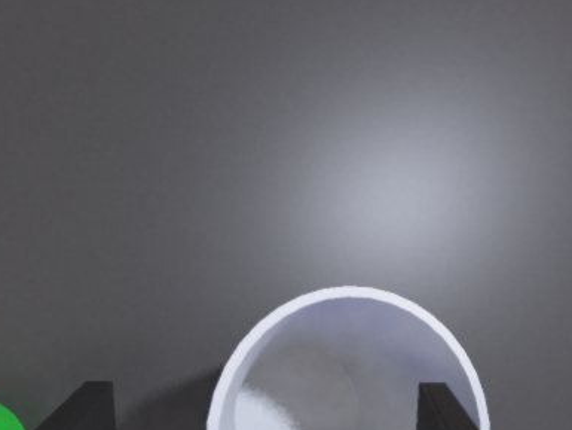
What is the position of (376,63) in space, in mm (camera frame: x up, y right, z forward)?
(76, 46, 269)

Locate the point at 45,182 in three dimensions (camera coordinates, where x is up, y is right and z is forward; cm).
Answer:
(1.3, -9.7, 22.0)

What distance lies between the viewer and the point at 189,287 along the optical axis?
22.0 centimetres

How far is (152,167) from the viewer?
9.10 inches

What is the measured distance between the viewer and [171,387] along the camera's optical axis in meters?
0.208

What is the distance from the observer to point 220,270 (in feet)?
0.738

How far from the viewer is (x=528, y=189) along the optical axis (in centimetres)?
26.9

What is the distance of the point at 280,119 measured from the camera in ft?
0.820

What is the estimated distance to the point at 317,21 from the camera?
0.269 metres

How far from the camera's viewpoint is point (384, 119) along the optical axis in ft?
0.858

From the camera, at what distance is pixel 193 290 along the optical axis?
22.0cm

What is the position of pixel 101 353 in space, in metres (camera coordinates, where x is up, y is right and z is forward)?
(-0.054, -0.072, 0.206)
